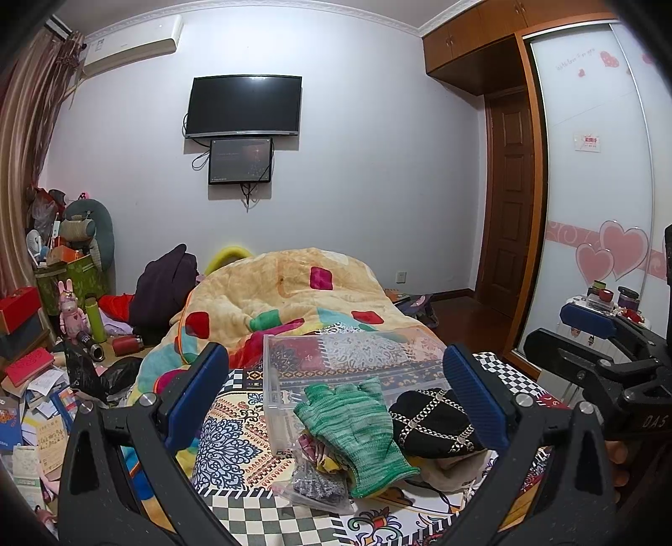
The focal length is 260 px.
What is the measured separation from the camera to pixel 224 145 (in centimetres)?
134.1

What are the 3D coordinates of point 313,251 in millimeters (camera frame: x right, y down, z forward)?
(-92, -78, 1017)

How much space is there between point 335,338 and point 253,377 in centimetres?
14.8

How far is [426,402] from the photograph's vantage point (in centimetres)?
22.2

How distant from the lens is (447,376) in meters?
0.10

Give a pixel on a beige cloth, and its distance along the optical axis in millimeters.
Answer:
[453,471], 178 millimeters

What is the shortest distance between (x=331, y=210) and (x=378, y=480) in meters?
1.72

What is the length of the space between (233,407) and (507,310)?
2.29 metres

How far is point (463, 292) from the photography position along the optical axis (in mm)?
2392

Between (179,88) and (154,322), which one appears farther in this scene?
(179,88)

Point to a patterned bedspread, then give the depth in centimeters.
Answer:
(235, 445), 22.7 centimeters

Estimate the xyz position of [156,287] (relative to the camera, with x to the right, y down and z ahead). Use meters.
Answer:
(-0.656, 0.058, 0.769)

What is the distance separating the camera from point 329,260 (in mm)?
1005

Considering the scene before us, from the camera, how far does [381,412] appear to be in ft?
0.65

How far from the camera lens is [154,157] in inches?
49.36

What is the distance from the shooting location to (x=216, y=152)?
1339 millimetres

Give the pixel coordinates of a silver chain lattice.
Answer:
[434, 422]

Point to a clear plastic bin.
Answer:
(336, 357)

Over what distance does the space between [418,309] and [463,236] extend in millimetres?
1051

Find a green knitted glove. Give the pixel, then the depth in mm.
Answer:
(356,429), 180 mm

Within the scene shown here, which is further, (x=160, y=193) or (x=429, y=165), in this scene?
(x=429, y=165)

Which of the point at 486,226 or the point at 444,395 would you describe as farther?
the point at 486,226
